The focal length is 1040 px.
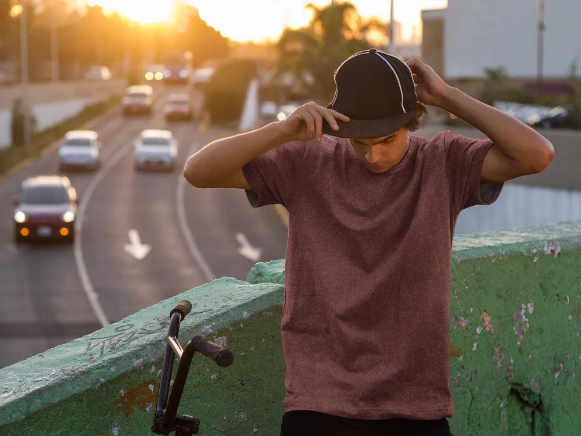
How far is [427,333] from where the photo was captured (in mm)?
3170

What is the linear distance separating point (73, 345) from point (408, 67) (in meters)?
1.54

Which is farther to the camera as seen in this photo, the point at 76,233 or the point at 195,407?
the point at 76,233

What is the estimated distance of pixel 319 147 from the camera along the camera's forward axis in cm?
333

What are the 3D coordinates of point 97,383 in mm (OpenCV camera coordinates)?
(-624, 537, 3367)

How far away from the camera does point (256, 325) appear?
3859mm

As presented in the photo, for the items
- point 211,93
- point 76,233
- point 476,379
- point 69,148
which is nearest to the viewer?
point 476,379

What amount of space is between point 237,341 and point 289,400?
671 millimetres

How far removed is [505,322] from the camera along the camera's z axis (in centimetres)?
459

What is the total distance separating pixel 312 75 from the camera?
157ft

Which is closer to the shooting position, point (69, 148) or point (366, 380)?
point (366, 380)

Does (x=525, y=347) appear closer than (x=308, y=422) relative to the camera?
No

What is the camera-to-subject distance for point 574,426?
4910mm

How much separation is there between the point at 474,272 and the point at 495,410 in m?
0.63

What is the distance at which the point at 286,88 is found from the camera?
246ft

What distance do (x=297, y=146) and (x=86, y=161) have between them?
46989 mm

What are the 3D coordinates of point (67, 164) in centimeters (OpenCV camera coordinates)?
(-1065, -253, 4956)

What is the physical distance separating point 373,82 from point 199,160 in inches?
24.7

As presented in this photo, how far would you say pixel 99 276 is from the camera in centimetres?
2859

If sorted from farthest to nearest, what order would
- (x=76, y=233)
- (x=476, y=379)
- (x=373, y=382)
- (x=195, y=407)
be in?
1. (x=76, y=233)
2. (x=476, y=379)
3. (x=195, y=407)
4. (x=373, y=382)

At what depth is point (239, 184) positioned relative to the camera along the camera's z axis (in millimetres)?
3355

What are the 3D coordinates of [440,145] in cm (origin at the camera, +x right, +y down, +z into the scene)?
(47, -23, 327)

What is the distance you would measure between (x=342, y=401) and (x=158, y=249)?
99.7 ft
